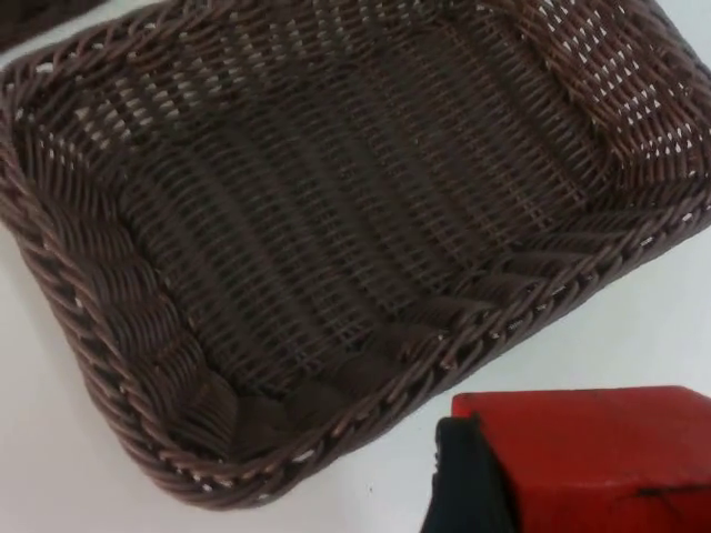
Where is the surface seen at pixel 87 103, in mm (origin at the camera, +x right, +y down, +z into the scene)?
(-113, -73, 285)

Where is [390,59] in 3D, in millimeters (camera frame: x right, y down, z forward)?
(16, -112, 349)

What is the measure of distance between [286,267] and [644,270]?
0.181 meters

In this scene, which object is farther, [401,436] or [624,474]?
[401,436]

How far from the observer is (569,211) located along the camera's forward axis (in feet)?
1.097

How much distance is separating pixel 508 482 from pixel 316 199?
23.3 centimetres

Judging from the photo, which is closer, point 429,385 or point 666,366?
point 429,385

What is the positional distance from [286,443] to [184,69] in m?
0.169

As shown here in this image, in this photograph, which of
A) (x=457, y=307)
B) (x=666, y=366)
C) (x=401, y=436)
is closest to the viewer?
(x=457, y=307)

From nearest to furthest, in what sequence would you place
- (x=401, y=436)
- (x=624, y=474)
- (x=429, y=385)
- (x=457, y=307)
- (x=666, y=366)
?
(x=624, y=474)
(x=429, y=385)
(x=457, y=307)
(x=401, y=436)
(x=666, y=366)

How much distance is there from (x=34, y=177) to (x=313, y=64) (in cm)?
14.1

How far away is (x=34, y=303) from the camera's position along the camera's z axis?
11.90 inches

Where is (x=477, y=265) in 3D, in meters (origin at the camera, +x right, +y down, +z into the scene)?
(0.055, -0.006, 0.320)

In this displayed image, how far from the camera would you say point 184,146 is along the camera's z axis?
1.045 feet

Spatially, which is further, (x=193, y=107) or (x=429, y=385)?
(x=193, y=107)

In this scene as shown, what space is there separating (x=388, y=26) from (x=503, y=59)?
0.063 meters

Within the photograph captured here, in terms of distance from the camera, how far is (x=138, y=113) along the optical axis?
0.303 metres

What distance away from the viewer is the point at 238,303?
0.980 ft

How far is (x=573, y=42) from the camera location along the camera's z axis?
0.345 meters

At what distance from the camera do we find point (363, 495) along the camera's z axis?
29.5cm

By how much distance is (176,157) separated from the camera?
0.316m

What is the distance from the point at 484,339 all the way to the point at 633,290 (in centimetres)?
12.1

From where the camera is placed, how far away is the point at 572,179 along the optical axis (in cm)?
34.0
